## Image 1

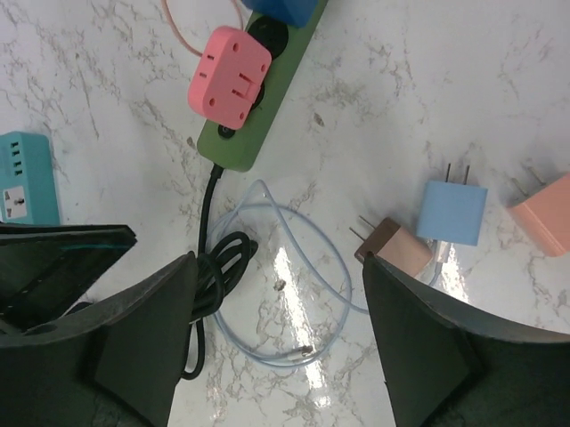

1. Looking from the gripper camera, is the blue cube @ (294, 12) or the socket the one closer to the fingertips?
The socket.
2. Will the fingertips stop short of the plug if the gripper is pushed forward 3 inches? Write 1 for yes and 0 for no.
1
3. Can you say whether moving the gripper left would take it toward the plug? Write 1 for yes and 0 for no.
1
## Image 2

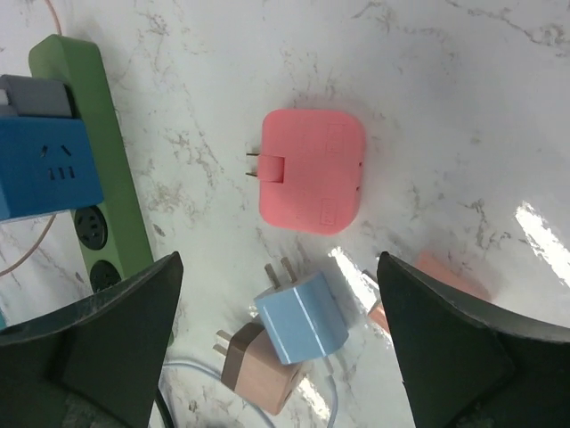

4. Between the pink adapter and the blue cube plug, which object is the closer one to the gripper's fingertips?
The pink adapter.
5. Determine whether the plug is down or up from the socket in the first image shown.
Up.
